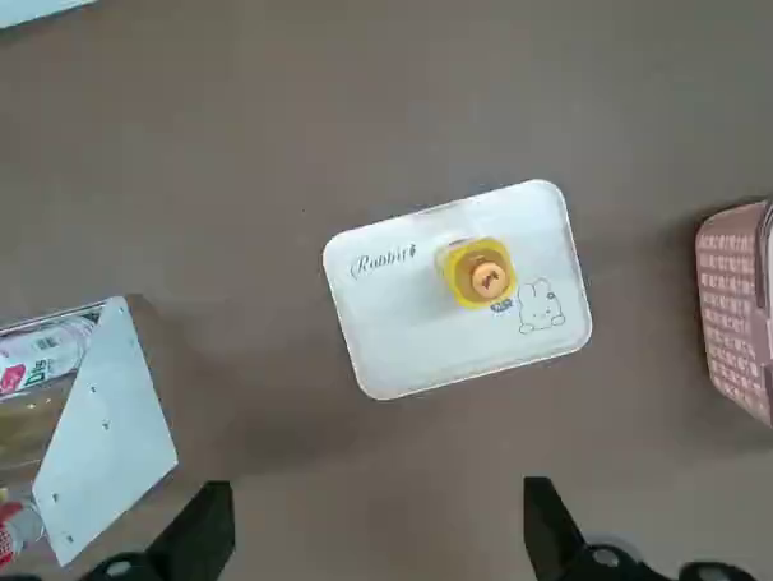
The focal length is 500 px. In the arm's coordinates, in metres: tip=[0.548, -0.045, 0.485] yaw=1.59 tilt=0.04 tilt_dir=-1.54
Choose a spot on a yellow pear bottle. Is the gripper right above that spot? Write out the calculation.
Yellow pear bottle: at (478, 275)
Where the gripper would land: (418, 308)
Gap right in the image ≈ 0.055 m
Gap up in the image ≈ 0.051 m
Image right, in the arm's axes = (cos(yaw), sin(yaw)) = (cos(1.59), sin(1.59)) = (-0.019, 1.000)
Image up, in the arm's axes = (-sin(yaw), cos(yaw)) = (-1.000, -0.019)
Move = gap right * image right + gap up * image up = 0.055 * (-0.019, 1.000) + 0.051 * (-1.000, -0.019) = (-0.052, 0.054) m
Target = tip + move = (0.548, -0.045) + (-0.052, 0.054) = (0.496, 0.009) m
Length of the move = sqrt((-0.052)^2 + 0.054^2) = 0.075 m
Lined up (within 0.02 m)? 0.075 >= 0.02, so no
